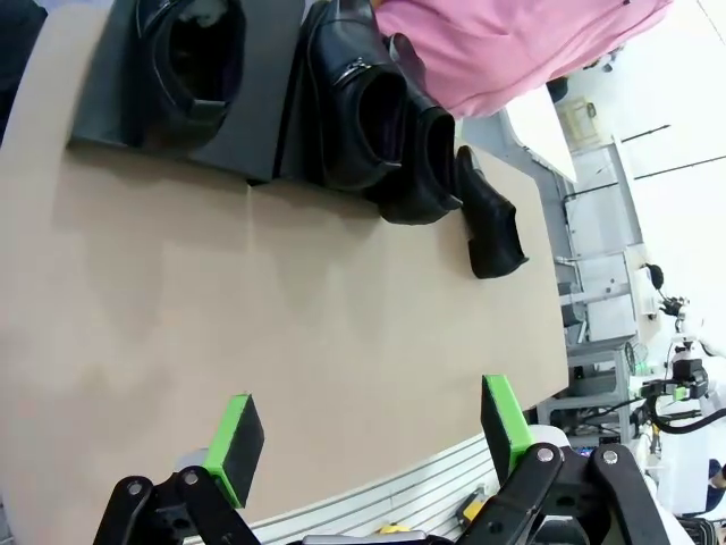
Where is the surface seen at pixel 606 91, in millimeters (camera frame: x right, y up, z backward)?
(2606, 2038, -3587)

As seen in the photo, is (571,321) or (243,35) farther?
(571,321)

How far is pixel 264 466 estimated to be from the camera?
1.344 feet

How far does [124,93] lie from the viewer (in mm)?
301

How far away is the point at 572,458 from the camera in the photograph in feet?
0.32

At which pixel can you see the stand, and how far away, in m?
(100,105), 0.287 m

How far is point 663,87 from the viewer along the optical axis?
3077 millimetres

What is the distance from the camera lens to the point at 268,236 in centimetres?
47.3

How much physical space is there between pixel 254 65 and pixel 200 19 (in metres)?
0.09

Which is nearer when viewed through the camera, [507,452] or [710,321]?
[507,452]

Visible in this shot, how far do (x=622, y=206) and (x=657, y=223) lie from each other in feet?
1.38

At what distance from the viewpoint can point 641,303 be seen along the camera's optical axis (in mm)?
2188

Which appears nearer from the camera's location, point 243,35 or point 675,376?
point 243,35

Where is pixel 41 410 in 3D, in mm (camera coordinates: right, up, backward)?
(-284, -114, -268)

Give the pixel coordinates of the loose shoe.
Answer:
[490,221]

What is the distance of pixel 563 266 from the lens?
12.502 ft

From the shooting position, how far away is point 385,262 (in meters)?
0.60

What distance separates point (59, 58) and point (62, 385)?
0.34 metres

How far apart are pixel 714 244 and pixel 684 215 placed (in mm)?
416
